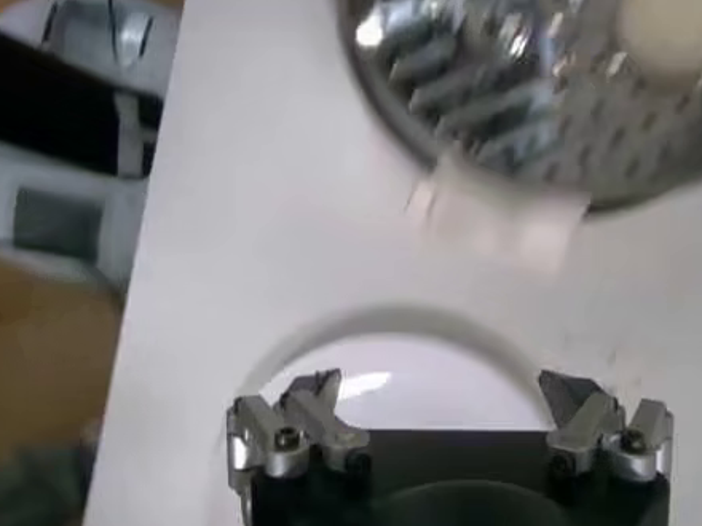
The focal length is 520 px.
Prompt: From this vantage point, how far off is the point at (327,455)? Measure in millimeters. A rough figure will do.
Response: About 154 millimeters.

Prompt: checking depth order, the point at (548,126) or the point at (450,290) nearer the camera?
Response: The point at (548,126).

Prompt: Pick the farther one: the point at (425,455) or the point at (442,32).
Response: The point at (442,32).

Prompt: Distance of the point at (434,397) from camera < 210 millimeters?
Response: No.

